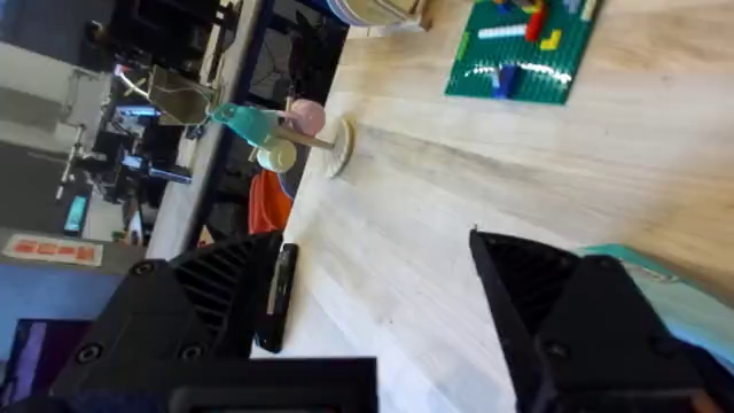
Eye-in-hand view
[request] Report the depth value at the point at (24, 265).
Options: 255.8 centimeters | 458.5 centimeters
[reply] 255.8 centimeters
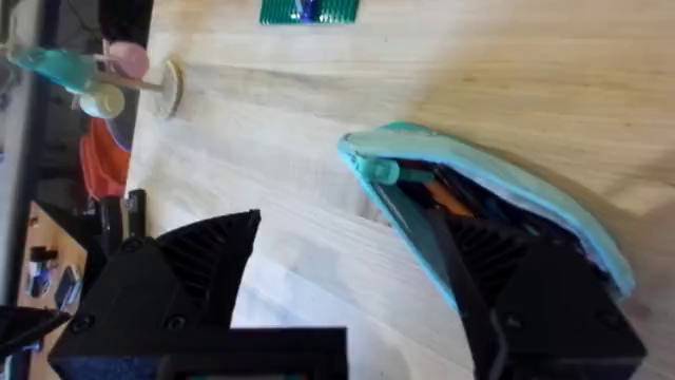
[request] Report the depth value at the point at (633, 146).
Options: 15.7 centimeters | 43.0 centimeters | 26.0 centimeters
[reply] 26.0 centimeters
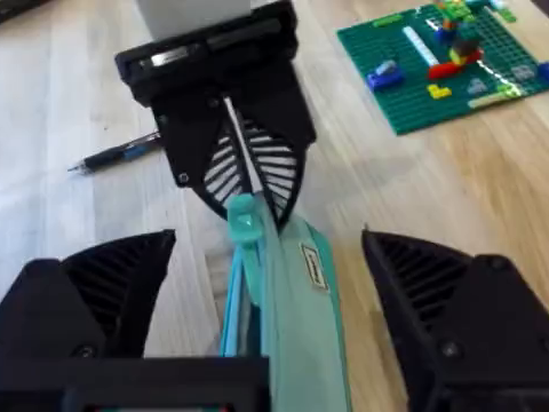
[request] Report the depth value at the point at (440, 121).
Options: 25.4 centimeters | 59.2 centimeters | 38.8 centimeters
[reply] 38.8 centimeters
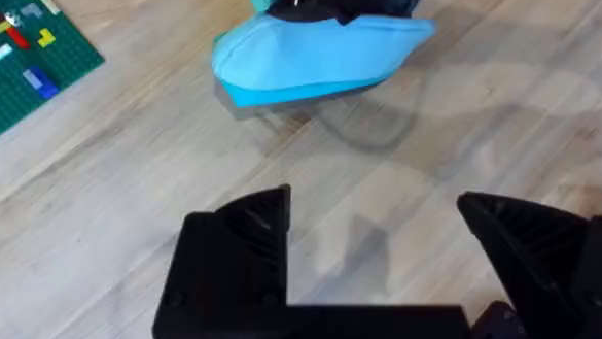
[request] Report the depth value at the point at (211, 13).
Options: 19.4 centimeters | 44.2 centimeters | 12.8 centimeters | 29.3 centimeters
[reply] 44.2 centimeters
